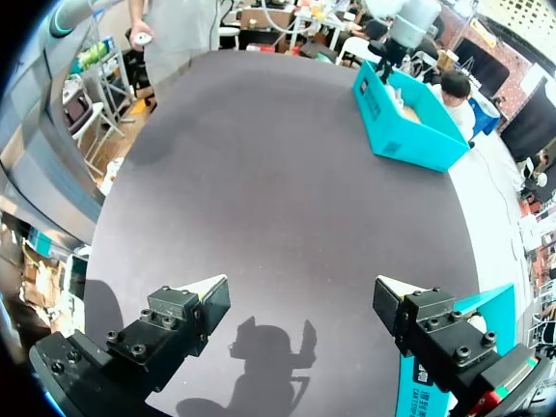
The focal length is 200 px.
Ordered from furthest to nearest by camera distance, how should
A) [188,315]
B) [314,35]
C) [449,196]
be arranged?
[314,35], [449,196], [188,315]

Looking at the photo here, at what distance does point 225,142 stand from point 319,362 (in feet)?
1.586

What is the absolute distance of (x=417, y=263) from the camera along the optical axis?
35.6cm

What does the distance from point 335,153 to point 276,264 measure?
0.297m

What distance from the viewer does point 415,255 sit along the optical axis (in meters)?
0.363

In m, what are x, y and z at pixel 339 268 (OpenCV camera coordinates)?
(0.108, 0.109, 0.340)

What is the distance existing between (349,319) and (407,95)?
834mm

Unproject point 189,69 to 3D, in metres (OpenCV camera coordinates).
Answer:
(-0.369, -0.542, 0.611)

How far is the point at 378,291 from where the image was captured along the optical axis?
100mm

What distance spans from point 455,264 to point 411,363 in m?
0.289

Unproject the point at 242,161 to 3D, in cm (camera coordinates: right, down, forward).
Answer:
(-7.7, -9.9, 42.4)

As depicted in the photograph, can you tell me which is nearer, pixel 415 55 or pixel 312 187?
pixel 312 187

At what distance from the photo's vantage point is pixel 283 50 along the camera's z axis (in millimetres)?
2053

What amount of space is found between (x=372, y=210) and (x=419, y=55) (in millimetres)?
3886

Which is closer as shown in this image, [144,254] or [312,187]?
[144,254]

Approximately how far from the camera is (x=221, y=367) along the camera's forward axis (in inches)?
9.61

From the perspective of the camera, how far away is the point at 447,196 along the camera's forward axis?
45.9 cm

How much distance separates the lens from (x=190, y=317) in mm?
73

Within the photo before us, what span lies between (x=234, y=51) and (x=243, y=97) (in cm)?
44.4

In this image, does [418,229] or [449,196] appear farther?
[449,196]

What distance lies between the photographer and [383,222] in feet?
1.289

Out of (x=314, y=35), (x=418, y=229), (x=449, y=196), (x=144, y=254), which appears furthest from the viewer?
(x=314, y=35)

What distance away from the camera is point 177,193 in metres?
0.373
